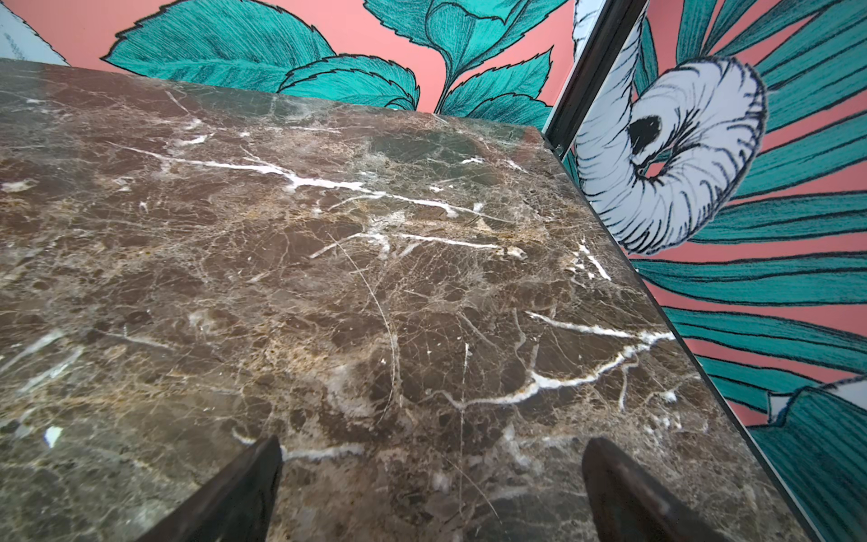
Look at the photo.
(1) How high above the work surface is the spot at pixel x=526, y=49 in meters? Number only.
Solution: 0.067
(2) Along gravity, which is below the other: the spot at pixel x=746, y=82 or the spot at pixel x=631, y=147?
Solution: spot at pixel x=631, y=147
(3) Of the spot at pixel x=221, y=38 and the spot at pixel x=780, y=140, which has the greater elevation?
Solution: spot at pixel x=780, y=140
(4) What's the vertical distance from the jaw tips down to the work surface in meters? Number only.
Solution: 0.061
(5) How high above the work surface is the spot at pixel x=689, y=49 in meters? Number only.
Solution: 0.118
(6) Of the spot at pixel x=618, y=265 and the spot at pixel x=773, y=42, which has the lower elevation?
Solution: spot at pixel x=618, y=265
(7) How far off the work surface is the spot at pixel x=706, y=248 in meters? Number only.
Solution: 0.017
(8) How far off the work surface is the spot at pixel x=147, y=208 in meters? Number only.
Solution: 0.000
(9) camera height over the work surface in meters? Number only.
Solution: 0.164
